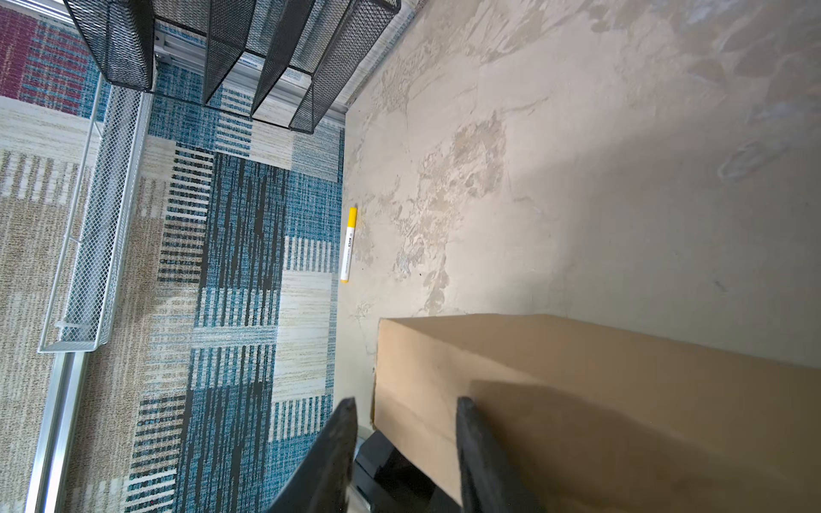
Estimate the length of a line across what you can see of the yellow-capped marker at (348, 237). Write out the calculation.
Physical size ≈ 14.1 cm
Edge pixels: (343, 282), (352, 207)
Apparent size = √((352 - 343)² + (282 - 207)²) = 76 px
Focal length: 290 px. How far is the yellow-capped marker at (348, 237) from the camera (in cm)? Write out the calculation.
Distance = focal length · physical size / apparent size = 290 · 14.1 / 76 = 53.8 cm
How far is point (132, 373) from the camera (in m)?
0.49
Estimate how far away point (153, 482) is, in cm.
48.6
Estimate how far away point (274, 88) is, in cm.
63.1
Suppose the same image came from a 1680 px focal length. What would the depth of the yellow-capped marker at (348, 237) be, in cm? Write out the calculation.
Distance = focal length · physical size / apparent size = 1680 · 14.1 / 76 = 311.7 cm
